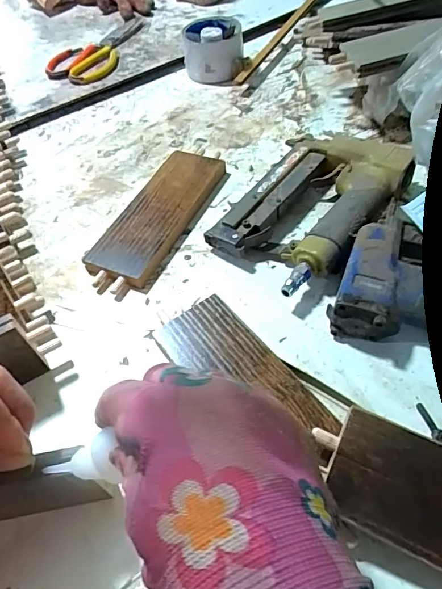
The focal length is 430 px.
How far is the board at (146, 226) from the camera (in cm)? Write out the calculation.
Edge pixels: (215, 158), (98, 294)
True size across the view ≈ 18.5 cm
Apparent size = √((215 − 98)² + (294 − 158)²) = 179 px
Distance = focal length × true size / apparent size = 430 × 18.5 / 179 = 44.4 cm
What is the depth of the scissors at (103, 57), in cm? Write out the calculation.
Edge pixels: (45, 70), (145, 24)
True size across the view ≈ 17.2 cm
Apparent size = √((145 − 45)² + (70 − 24)²) = 110 px
Distance = focal length × true size / apparent size = 430 × 17.2 / 110 = 67.2 cm
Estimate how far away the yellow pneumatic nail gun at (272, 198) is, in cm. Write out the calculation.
Edge pixels: (411, 148), (283, 289)
True size across the view ≈ 18.4 cm
Apparent size = √((411 − 283)² + (289 − 148)²) = 190 px
Distance = focal length × true size / apparent size = 430 × 18.4 / 190 = 41.6 cm
